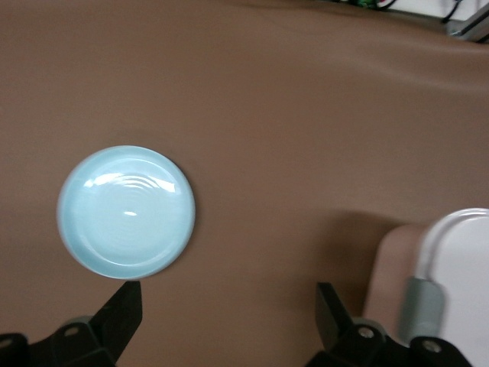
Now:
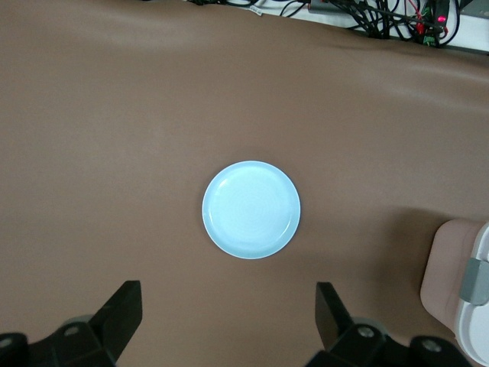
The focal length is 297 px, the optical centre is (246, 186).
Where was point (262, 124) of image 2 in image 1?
[150, 100]
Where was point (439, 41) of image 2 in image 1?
[378, 4]
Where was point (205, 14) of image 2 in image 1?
out of view
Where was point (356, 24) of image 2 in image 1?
out of view
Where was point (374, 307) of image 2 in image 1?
[300, 346]
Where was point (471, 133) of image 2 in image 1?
[421, 113]
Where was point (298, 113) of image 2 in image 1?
[197, 87]
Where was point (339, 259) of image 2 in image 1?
[252, 279]
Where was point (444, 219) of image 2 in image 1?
[391, 225]
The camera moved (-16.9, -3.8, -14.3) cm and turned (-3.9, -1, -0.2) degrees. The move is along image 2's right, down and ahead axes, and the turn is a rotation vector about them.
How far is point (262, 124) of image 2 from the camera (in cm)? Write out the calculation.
Same point in image 1: (150, 100)
Lens distortion: small
Without the rotation = (150, 100) rotated by (3.9, 1, 0.2) degrees = (154, 78)
Disparity in x = 154 − 262 = -108 px
Pixels from centre = 154 − 246 = -92 px
Depth = (focal length × move right − pixels from centre × move ahead) / disparity = (297 × (-16.9) − (-92) × (-14.3)) / (-108) = (-5019.3 − 1315.6) / (-108) = -6334.9 / (-108) = 58.7 cm
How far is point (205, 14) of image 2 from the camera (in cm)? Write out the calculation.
Same point in image 1: out of view, so can't triangulate
Depth by eye ≈ 58.1 cm
